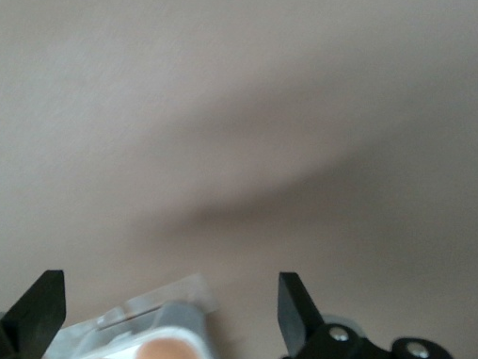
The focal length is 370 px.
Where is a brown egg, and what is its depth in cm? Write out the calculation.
Location: (166, 353)
Edges: (136, 355), (197, 355)
Size in the image = 197 - 136 = 61 px
True size ≈ 3.7 cm
Depth = focal length * true size / size in the image = 370 * 3.7 / 61 = 22.4 cm
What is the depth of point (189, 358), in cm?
21.8
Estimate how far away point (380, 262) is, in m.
0.24
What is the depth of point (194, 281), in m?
0.25
